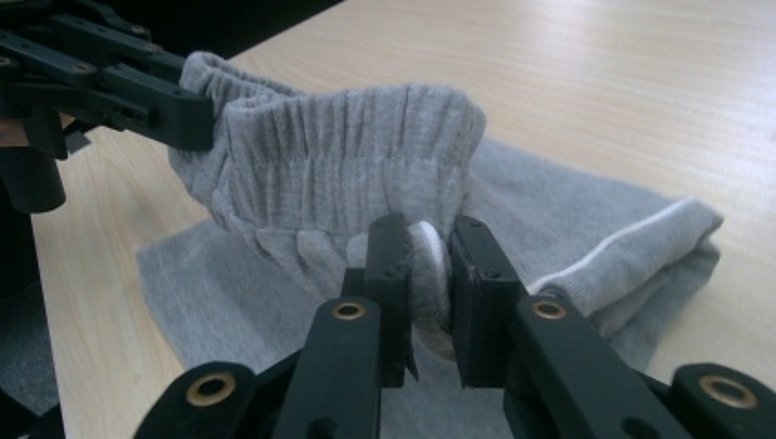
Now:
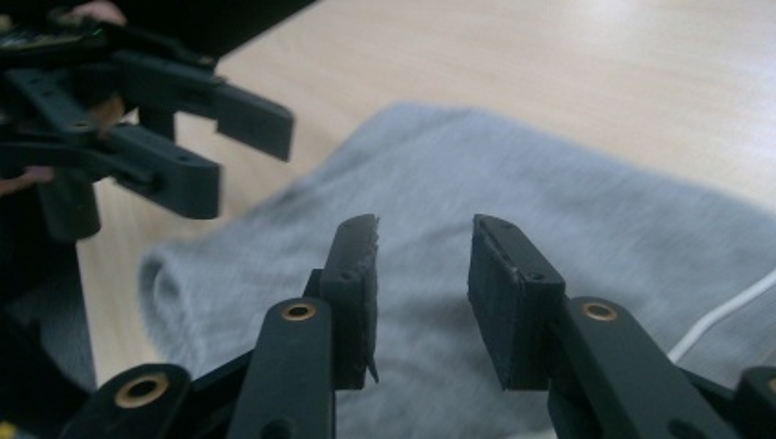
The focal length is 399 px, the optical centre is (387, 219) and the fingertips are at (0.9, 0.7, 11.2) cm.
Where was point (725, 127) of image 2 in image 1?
[654, 146]
